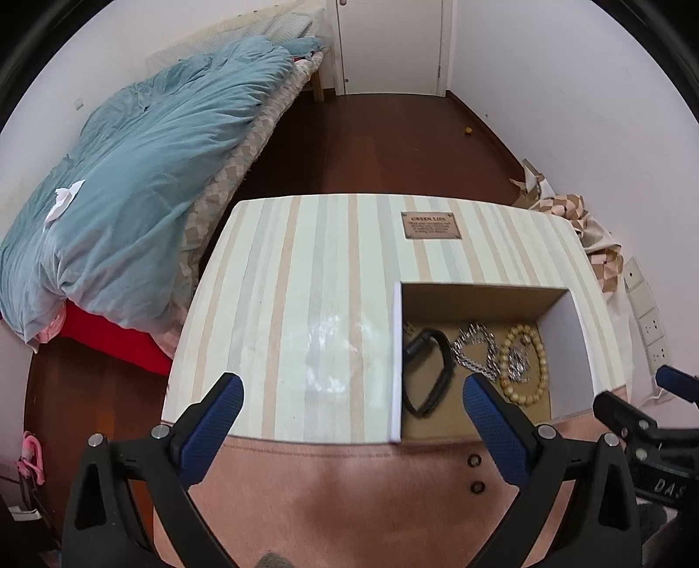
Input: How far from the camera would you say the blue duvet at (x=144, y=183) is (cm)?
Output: 25.5 centimeters
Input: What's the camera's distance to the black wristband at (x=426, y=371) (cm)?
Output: 23.9 centimeters
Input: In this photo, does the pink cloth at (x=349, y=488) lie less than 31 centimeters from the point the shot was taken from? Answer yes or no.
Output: yes
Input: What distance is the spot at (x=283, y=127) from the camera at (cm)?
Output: 147.9 centimeters
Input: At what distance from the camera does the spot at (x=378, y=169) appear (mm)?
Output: 1146 millimeters
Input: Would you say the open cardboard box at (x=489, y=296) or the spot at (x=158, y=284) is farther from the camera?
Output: the spot at (x=158, y=284)
